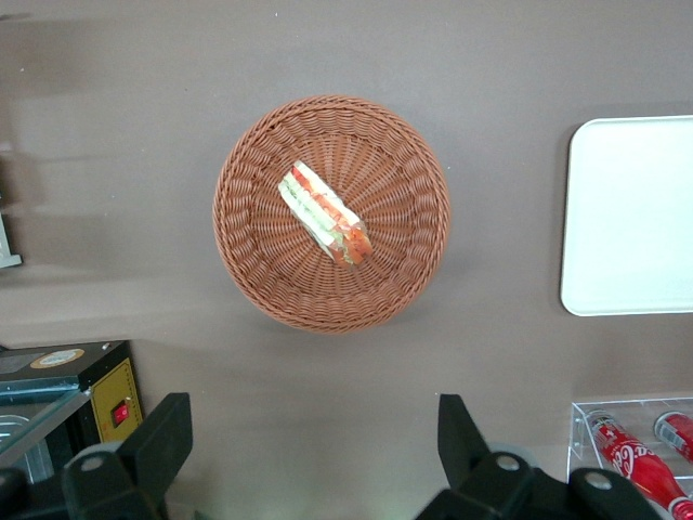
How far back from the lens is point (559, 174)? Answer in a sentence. It's roughly 56.0 centimetres from the lens.
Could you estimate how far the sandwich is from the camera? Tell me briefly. 46.2 centimetres or so.
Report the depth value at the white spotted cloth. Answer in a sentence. I don't see the white spotted cloth anywhere in the frame.
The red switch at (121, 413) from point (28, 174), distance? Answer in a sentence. I get 34.7 centimetres.
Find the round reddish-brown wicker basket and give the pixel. (250, 261)
